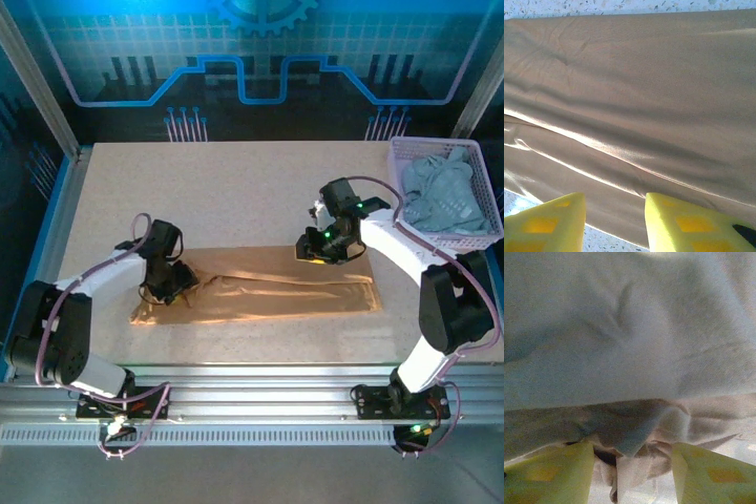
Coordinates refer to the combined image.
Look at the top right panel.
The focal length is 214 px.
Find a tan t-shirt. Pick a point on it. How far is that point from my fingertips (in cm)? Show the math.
Where the fingertips would meet: pixel (614, 202), depth ≈ 9.3 cm
Tan t-shirt: pixel (643, 99), depth ≈ 16.9 cm
Forward = object depth − fingertip depth = 16.9 − 9.3 = 7.6 cm
Right of the fingertips ≈ 2.4 cm
Down from the fingertips ≈ -5.3 cm
Distance = √(forward² + right² + down²) = √(7.6² + 2.4² + (-5.3)²) = 9.6 cm
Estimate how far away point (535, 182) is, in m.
0.261
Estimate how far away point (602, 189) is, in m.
0.214
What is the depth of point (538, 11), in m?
0.193
